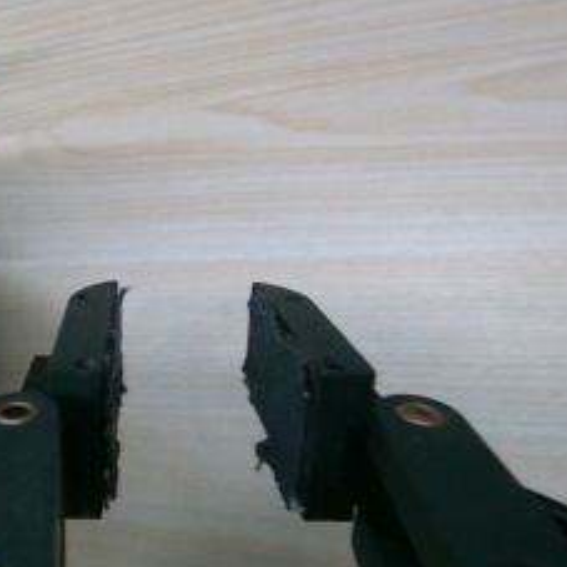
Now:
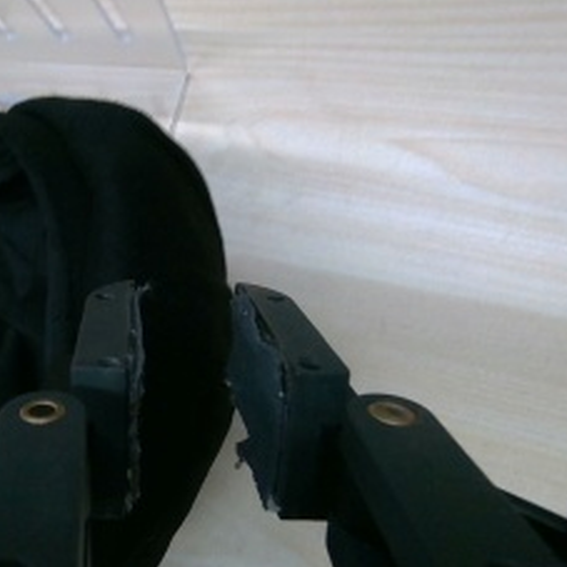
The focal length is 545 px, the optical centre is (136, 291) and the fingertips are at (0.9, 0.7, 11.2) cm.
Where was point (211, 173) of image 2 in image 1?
[5, 185]
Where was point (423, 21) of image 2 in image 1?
out of view
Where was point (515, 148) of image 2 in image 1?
[346, 85]
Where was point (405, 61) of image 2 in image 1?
[210, 34]
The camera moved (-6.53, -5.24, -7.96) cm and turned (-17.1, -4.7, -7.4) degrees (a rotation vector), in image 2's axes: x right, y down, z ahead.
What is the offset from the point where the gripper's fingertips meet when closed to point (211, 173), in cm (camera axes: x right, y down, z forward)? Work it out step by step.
Match in image 1: (5, 185)
Lens distortion: small
Without the rotation = (5, 185) rotated by (17.1, 4.7, 7.4) degrees = (67, -12)
Parallax in y = -12 - 173 = -185 px
Pixels from centre = -12 - 291 = -303 px
Depth = (focal length × move down - pixels from centre × move ahead) / parallax = (545 × (-5.24) - (-303) × (-7.96)) / (-185) = (-2855.8 - 2411.88) / (-185) = -5267.68 / (-185) = 28.5 cm
Right of the camera = (x - centre x) × depth / focal length = (211 - 136) × 28.5 / 545 = 3.9 cm
Down from the camera = (y - centre y) × depth / focal length = (173 - 291) × 28.5 / 545 = -6.2 cm
Offset = (right, down, depth) - fingertips = (3.9, -6.2, 28.5) - (0.9, 0.7, 11.2) = (3.0, -6.9, 17.3) cm
Between the fingers? no
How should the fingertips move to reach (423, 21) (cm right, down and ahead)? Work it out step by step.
Match in image 1: out of view, so can't triangulate
Depth by eye ≈ 26.6 cm
Right of the camera ≈ 14.2 cm
Down from the camera ≈ -13.4 cm
Offset = (right, down, depth) - fingertips = (14.2, -13.4, 26.6) - (0.9, 0.7, 11.2) = (13.3, -14.1, 15.4) cm
Between the fingers? no
